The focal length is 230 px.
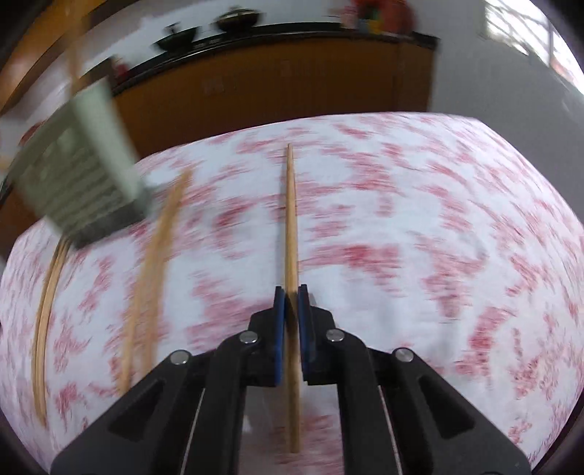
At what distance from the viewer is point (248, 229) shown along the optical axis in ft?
0.557

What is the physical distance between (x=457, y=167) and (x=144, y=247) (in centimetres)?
34.4

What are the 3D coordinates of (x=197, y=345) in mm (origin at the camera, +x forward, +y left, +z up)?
(116, 56, -64)

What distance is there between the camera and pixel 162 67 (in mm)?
779

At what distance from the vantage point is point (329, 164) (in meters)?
0.215

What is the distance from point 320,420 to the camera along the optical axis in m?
0.086

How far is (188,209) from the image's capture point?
19.2 centimetres

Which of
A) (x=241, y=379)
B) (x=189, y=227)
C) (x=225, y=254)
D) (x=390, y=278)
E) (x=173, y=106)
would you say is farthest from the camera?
(x=173, y=106)

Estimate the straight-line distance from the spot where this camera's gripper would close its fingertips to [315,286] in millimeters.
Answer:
17

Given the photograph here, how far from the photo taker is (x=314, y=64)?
99.7 centimetres

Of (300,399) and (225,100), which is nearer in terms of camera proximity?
(300,399)

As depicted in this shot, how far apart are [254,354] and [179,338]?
0.246 ft

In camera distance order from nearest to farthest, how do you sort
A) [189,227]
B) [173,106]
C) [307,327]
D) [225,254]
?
[307,327] < [225,254] < [189,227] < [173,106]

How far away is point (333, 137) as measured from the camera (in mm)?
251

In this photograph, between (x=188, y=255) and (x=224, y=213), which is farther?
(x=224, y=213)

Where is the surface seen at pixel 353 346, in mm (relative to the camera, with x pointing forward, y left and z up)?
(72, -23, -39)

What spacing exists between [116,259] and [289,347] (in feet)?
0.574

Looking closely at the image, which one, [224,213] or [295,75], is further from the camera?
[295,75]

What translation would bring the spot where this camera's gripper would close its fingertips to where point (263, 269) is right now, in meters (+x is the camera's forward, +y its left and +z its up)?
(0.017, 0.019, 0.017)

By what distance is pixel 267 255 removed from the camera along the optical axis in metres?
0.153

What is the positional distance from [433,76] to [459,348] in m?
1.899

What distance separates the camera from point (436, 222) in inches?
6.18

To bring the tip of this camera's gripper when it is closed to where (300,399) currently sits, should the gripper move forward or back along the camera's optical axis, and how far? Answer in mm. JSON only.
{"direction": "back", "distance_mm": 35}

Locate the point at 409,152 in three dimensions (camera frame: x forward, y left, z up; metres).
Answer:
(0.225, -0.140, 0.101)

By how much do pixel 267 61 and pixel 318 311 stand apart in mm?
1310

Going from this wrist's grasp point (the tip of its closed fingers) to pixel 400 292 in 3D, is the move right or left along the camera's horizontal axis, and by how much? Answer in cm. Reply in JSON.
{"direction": "right", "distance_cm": 6.7}

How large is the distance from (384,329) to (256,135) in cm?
26.3
